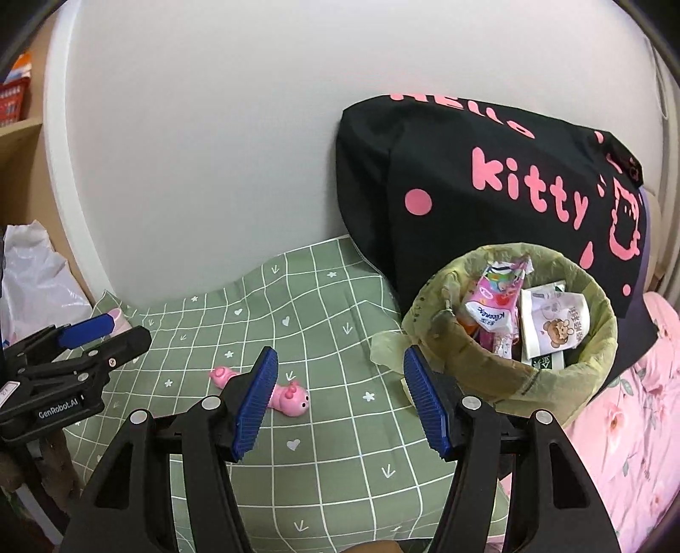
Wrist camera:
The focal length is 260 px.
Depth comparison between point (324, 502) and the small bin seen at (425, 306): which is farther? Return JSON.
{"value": "small bin seen at (425, 306)"}

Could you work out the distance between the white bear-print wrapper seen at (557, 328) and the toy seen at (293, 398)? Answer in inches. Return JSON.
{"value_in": 11.0}

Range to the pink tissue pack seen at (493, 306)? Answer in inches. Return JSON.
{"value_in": 8.7}

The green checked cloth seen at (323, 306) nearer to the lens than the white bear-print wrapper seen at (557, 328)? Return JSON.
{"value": false}

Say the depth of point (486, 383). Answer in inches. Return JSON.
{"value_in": 7.6}

